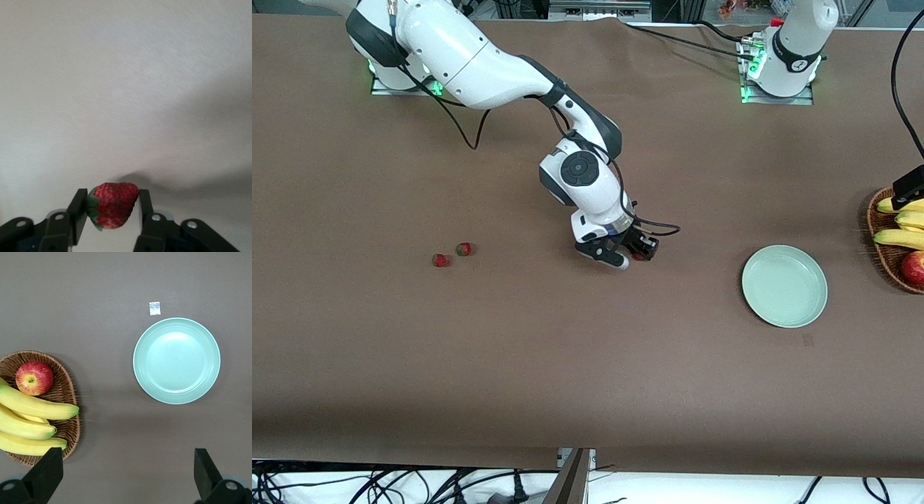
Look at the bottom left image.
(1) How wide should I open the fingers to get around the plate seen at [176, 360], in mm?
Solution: 199 mm
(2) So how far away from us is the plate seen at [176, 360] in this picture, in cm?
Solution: 52.1 cm
